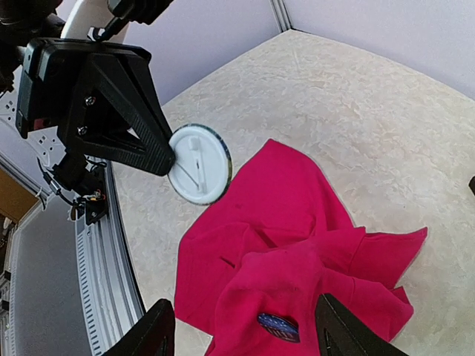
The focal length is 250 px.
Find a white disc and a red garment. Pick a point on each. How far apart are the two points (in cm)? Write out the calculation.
White disc: pixel (200, 174), depth ≈ 12.5 cm
Red garment: pixel (260, 262), depth ≈ 16.7 cm
Gap across the image ≈ 6.9 cm
Depth gap = 16.7 − 12.5 = 4.2 cm
Distance = √(gap across the image² + depth gap²) = √(6.9² + 4.2²) = 8.1 cm
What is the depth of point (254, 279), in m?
0.169
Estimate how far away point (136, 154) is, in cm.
13.1
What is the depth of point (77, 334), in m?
0.345
